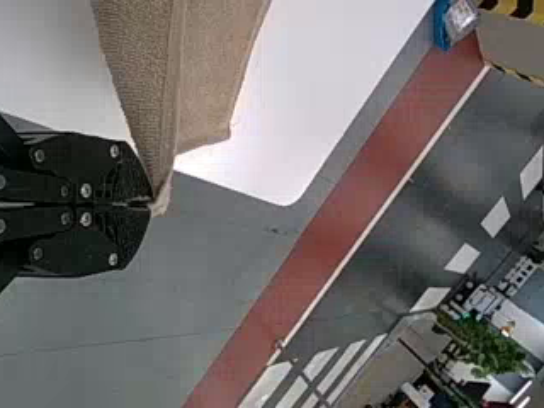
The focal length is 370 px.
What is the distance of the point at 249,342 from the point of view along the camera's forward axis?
113.62 inches

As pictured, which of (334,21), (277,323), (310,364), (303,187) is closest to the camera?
(334,21)

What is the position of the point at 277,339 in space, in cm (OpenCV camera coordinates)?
(5.2, 118.1, 322.4)

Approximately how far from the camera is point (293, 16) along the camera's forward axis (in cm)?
45.9

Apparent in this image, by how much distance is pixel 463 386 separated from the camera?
18.351ft

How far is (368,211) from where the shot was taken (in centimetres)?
291.5

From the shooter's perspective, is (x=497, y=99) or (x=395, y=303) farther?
(x=395, y=303)

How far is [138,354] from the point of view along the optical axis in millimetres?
2033

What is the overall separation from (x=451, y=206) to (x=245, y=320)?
9.885 feet

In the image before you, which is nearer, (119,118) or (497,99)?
(119,118)

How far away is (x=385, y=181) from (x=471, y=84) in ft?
3.340

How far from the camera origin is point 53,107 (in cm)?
35.4

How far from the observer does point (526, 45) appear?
7.114 feet

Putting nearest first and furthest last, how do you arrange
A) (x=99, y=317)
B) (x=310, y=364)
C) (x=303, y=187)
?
(x=303, y=187) < (x=99, y=317) < (x=310, y=364)

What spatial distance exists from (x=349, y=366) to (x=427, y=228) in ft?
8.837

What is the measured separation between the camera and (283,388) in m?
4.153

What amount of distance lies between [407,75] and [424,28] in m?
0.264

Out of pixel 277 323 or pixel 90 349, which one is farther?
pixel 277 323

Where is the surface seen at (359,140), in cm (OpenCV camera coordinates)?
(53.4, -38.9, 224.7)

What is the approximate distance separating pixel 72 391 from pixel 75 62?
6.628ft

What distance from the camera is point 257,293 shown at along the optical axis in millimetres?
2519

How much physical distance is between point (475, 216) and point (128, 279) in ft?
17.385

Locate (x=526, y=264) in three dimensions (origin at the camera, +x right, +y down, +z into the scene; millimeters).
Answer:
(8635, 2053, 12395)
